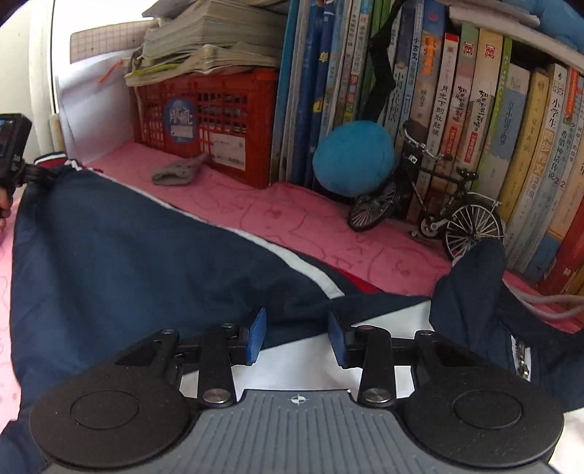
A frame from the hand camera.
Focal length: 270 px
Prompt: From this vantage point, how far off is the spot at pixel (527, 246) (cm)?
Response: Roughly 21.0 cm from the viewpoint.

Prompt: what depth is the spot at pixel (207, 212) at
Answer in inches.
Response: Estimated at 10.4 in.

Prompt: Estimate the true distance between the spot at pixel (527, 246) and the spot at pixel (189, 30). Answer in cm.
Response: roughly 41.9 cm

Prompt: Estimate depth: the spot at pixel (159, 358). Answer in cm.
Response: 6.8 cm.

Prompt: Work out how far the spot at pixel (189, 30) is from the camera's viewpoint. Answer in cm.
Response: The spot at pixel (189, 30) sits about 20.0 cm away.

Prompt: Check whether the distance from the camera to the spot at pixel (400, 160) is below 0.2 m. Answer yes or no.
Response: no

